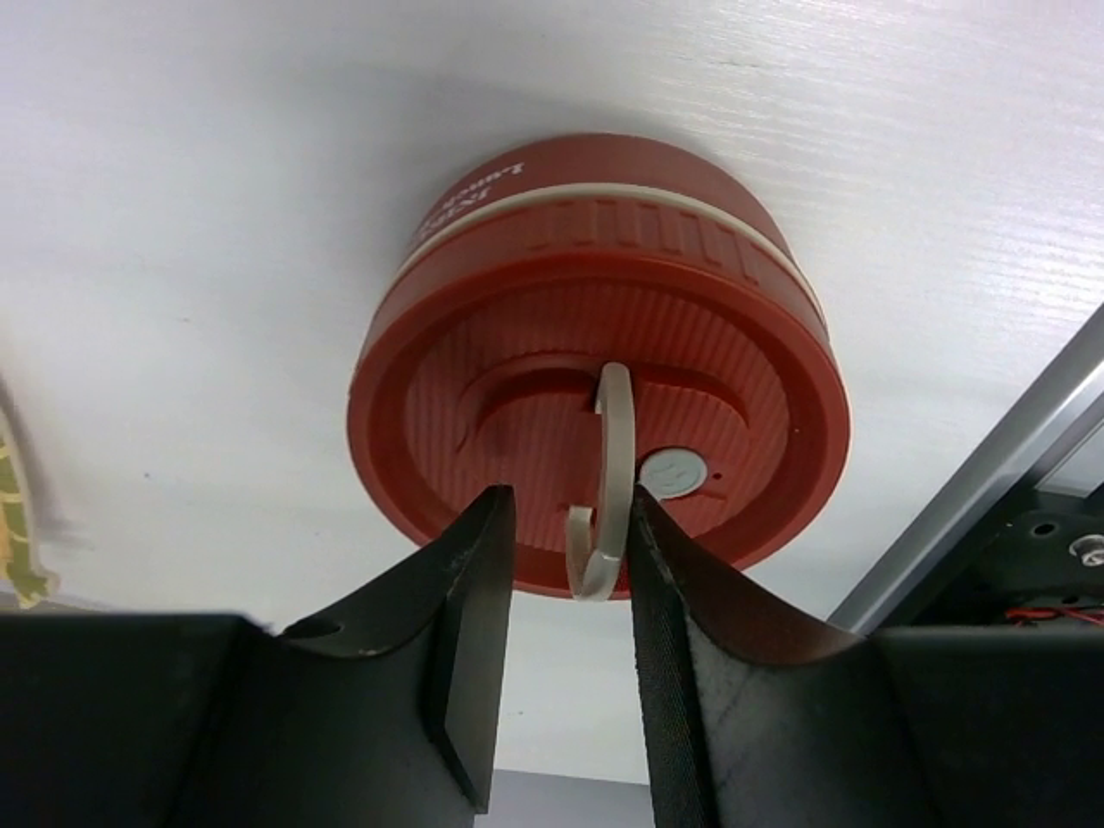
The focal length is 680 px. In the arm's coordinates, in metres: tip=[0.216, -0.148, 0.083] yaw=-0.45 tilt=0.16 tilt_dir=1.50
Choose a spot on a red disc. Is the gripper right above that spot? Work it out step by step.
Red disc: at (577, 254)
Going straight down, the gripper lands at: (568, 460)
Gap right in the picture ≈ 0.002 m
Gap up in the picture ≈ 0.054 m
Picture right, in the arm's axes = (cos(yaw), sin(yaw)) = (cos(-0.45), sin(-0.45)) = (0.900, -0.435)
Picture up, in the arm's axes = (-sin(yaw), cos(yaw)) = (0.435, 0.900)
Move = gap right × picture right + gap up × picture up = 0.002 × (0.900, -0.435) + 0.054 × (0.435, 0.900) = (0.025, 0.048) m
New position = tip + move = (0.216, -0.148) + (0.025, 0.048) = (0.241, -0.100) m
Distance to move = √(0.025² + 0.048²) = 0.054 m
Lined up (within 0.02 m)? 0.054 ≥ 0.02, so no
